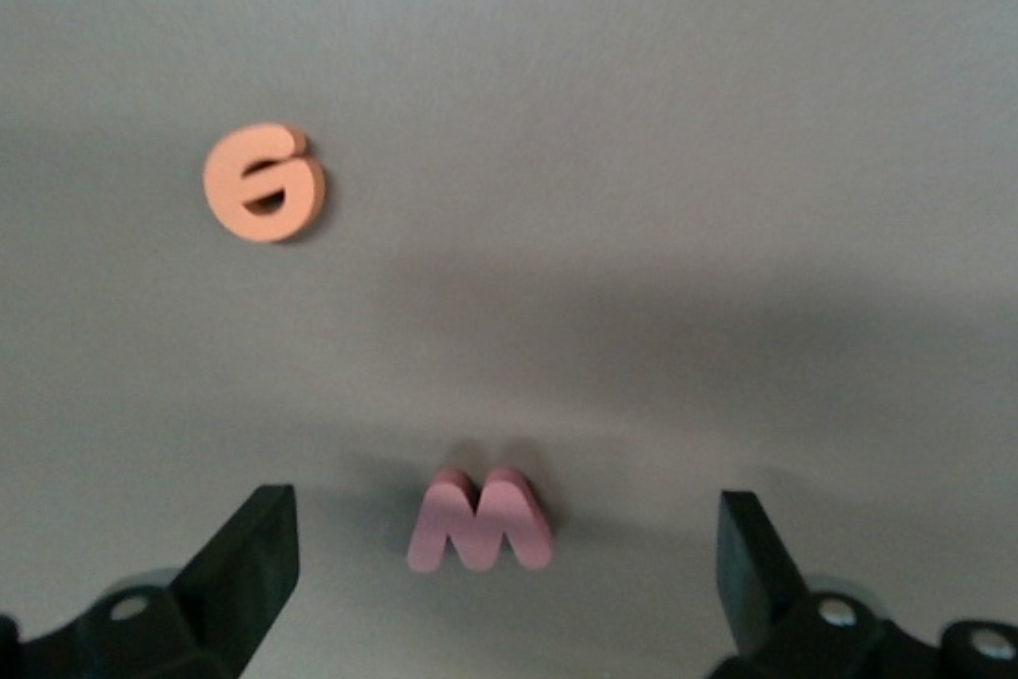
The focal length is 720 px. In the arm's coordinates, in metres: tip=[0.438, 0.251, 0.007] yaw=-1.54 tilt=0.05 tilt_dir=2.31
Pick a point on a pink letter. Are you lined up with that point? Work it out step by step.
Pink letter: at (509, 512)
Going straight down, the gripper lands at: (517, 485)
Offset right in the picture ≈ -0.002 m
Offset up in the picture ≈ -0.007 m
Picture right, in the arm's axes = (cos(yaw), sin(yaw)) = (cos(-1.54), sin(-1.54)) = (0.031, -1.000)
Picture up, in the arm's axes = (-sin(yaw), cos(yaw)) = (1.000, 0.031)
Move = offset right × picture right + offset up × picture up = -0.002 × (0.031, -1.000) + (-0.007) × (1.000, 0.031) = (-0.007, 0.002) m
Target = tip + move = (0.438, 0.251) + (-0.007, 0.002) = (0.431, 0.253) m
Length of the move = √((-0.007)² + 0.002²) = 0.007 m
Lined up (within 0.02 m)? 0.007 < 0.02, so yes
